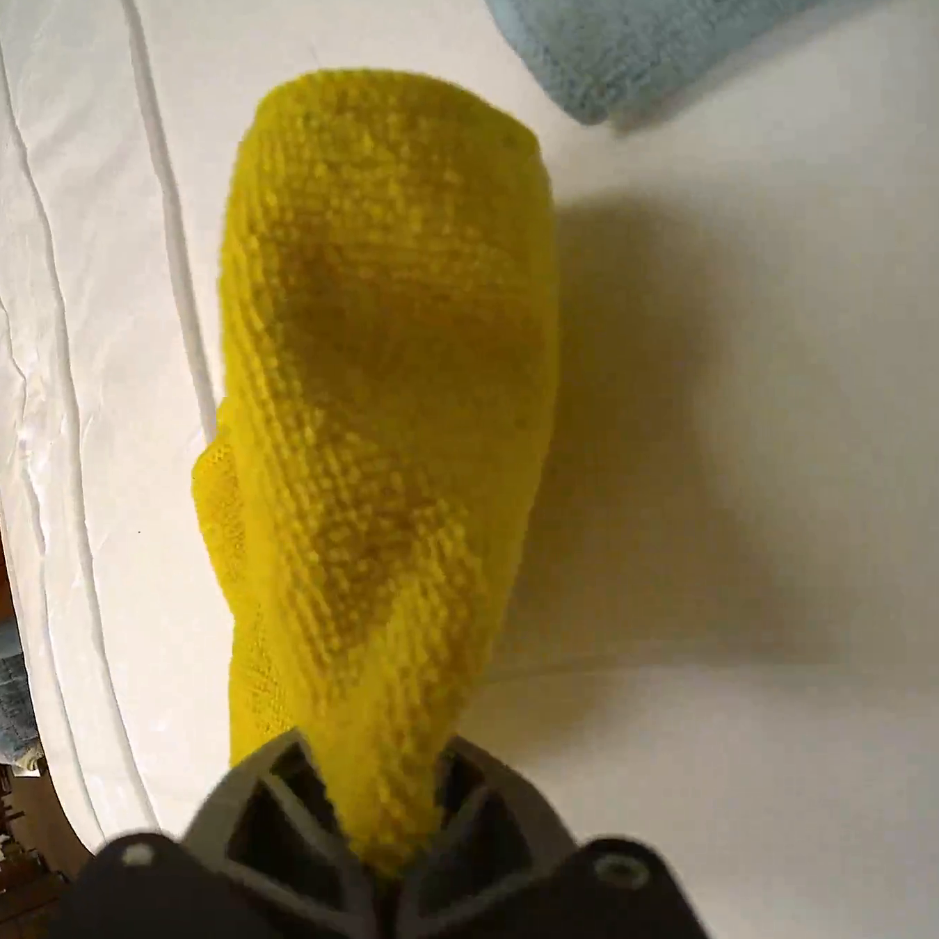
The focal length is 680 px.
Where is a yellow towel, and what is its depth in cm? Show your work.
Position in the image: (367, 474)
Edges: (328, 791), (420, 76)
Size in the image = √((420 - 328)² + (791 - 76)²) = 721 px
True size ≈ 9.9 cm
Distance from the camera = focal length × true size / size in the image = 680 × 9.9 / 721 = 9.3 cm
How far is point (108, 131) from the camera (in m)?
0.339
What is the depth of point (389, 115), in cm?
8.7
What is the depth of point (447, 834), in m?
0.084
